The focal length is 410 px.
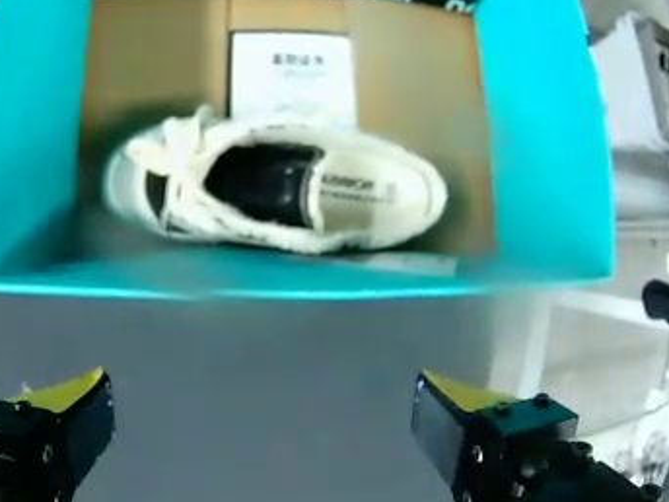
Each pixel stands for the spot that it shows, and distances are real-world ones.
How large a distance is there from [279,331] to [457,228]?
0.184m

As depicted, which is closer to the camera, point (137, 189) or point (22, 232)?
point (22, 232)

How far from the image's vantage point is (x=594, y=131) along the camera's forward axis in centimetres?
23.7

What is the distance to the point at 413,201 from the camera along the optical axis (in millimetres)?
318

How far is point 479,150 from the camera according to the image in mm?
368

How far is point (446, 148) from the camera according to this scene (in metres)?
0.362

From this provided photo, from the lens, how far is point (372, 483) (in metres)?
0.373

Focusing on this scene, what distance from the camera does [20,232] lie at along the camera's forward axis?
21.6 centimetres

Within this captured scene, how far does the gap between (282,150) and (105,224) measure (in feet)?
0.548

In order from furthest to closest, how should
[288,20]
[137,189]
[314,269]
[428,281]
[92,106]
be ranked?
1. [288,20]
2. [92,106]
3. [137,189]
4. [314,269]
5. [428,281]

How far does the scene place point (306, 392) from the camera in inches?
13.99

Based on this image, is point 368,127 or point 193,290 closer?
point 193,290

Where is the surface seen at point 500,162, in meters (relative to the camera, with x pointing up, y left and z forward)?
(0.080, -0.158, 0.358)

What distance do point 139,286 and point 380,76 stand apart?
0.278 m

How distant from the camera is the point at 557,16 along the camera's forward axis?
0.246 m

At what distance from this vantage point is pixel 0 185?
0.625 feet

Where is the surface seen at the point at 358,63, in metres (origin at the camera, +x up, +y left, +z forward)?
(0.169, -0.026, 0.347)

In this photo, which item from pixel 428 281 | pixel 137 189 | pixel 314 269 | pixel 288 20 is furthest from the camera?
pixel 288 20

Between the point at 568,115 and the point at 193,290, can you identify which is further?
the point at 568,115

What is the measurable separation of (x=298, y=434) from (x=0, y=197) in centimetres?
31.5

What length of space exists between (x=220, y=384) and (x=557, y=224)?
0.310 metres

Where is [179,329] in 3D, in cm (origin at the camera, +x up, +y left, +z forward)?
(-6.9, 13.2, 33.3)

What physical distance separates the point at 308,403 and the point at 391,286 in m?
0.199
